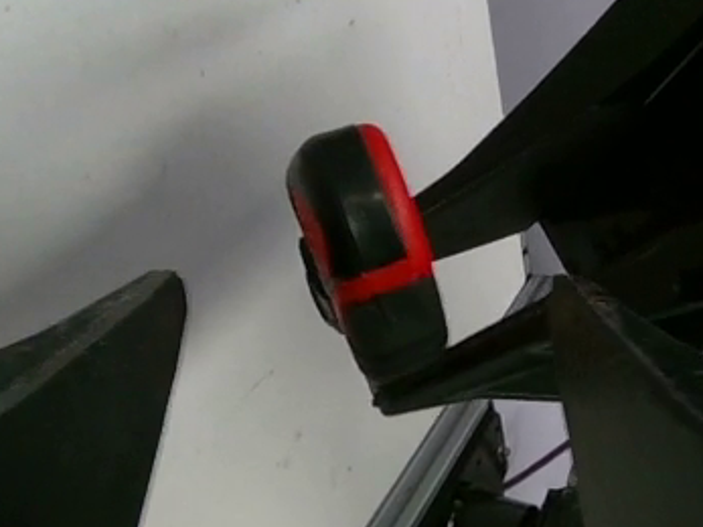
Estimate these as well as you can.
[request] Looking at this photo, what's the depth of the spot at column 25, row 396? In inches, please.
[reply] approximately 3.6 in
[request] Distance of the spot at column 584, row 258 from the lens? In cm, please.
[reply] approximately 23.4 cm
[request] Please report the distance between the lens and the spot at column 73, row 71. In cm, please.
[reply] approximately 30.0 cm
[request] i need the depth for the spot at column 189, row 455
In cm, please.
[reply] approximately 37.8 cm
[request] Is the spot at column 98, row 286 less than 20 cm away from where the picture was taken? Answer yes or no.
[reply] no
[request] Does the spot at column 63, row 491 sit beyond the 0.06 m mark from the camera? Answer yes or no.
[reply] yes
